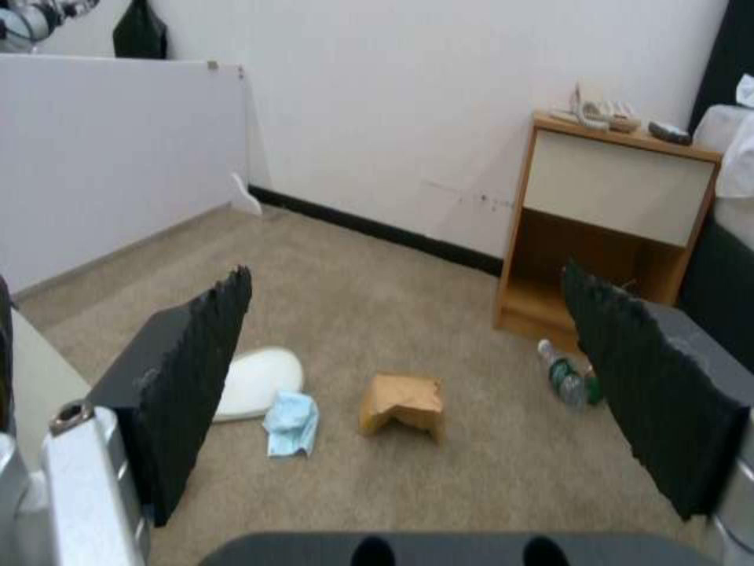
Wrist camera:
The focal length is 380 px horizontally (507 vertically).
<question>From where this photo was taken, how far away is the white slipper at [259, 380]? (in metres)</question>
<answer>It's about 0.751 metres away.</answer>
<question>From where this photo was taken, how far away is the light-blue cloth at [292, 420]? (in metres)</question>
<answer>It's about 0.691 metres away.</answer>
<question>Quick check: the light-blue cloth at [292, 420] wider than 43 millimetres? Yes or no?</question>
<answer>yes</answer>
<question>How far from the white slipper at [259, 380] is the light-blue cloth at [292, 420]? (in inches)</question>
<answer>My estimate is 4.3 inches.</answer>
